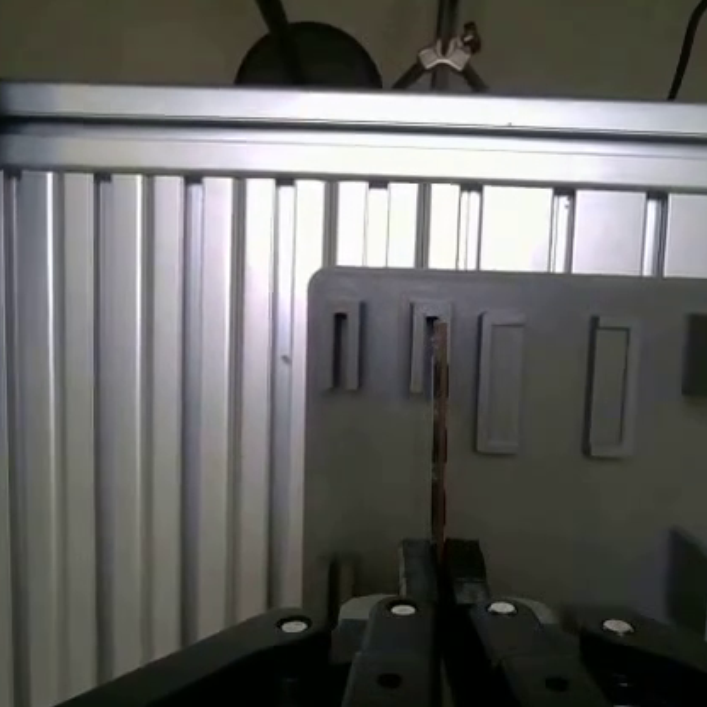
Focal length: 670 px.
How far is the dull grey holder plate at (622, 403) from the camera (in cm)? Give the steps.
Physical size ≈ 14.1 cm
Edges: (556, 603), (571, 276)
Size in the image = sqrt((571 - 556)^2 + (603 - 276)^2) = 327 px
Depth = focal length * physical size / size in the image = 670 * 14.1 / 327 = 28.9 cm
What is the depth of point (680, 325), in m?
0.279
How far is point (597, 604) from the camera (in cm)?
29.3
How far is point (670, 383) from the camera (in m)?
0.282
